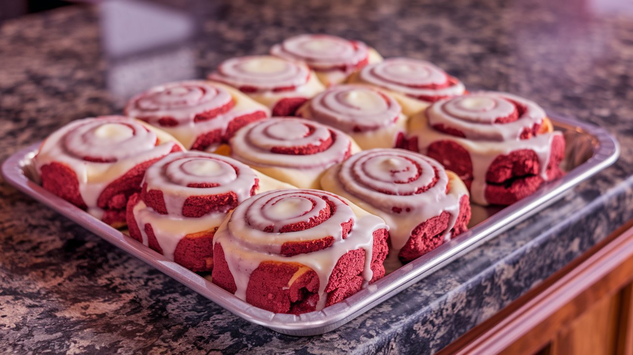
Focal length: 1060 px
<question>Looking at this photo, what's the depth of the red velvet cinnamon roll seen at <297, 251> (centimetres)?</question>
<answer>54.9</answer>
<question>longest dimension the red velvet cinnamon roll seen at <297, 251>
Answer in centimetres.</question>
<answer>9.0</answer>
